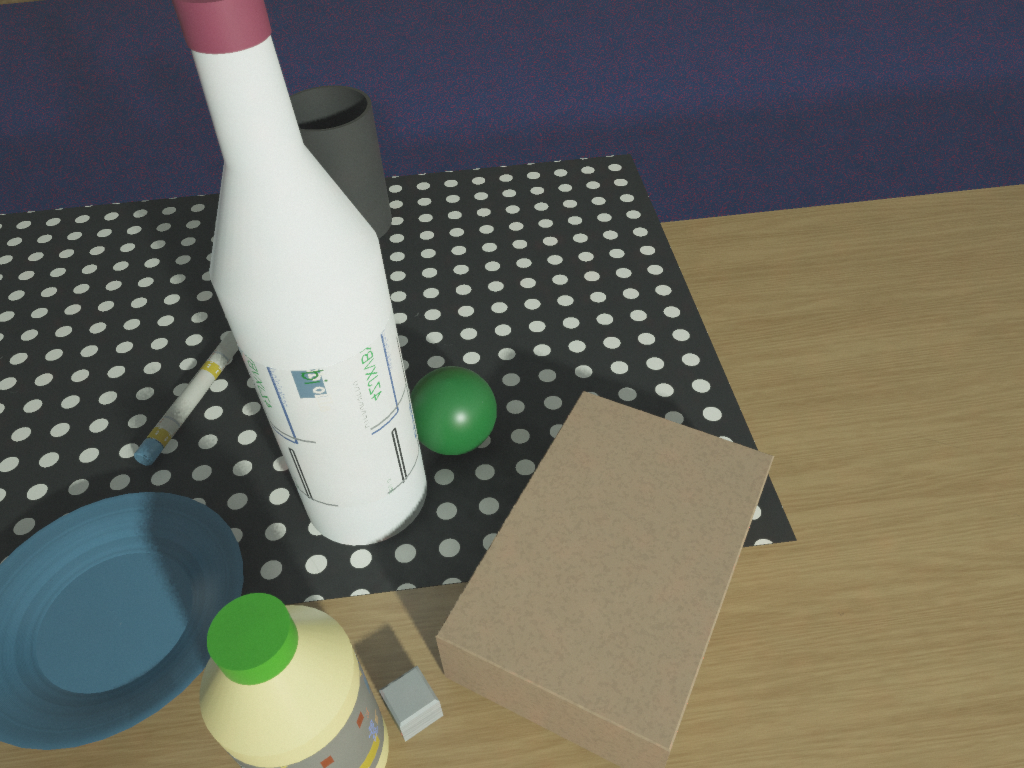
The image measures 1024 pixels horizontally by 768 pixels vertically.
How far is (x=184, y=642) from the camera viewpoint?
41.2 centimetres

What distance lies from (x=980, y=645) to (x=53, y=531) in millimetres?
520

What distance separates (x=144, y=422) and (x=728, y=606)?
40.1 cm

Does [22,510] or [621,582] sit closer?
[621,582]

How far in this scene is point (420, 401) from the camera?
1.538ft

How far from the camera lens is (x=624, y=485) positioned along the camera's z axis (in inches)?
16.53

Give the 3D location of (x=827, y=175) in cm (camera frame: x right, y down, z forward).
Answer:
(76.1, -50.3, 185.1)

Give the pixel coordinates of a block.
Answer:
(411, 703)

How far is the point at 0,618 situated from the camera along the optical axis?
419mm

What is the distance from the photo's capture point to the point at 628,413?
45.5cm

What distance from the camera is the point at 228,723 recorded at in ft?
0.951

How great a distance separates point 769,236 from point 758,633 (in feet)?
1.188

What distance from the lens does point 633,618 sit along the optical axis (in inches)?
14.45

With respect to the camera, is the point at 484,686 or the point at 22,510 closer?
the point at 484,686

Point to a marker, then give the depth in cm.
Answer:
(186, 401), 52.7 cm

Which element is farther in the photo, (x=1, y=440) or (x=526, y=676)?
(x=1, y=440)

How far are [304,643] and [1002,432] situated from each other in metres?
0.453

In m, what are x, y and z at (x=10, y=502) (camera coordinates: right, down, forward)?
(-0.319, 0.075, 0.488)

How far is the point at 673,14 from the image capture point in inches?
99.65
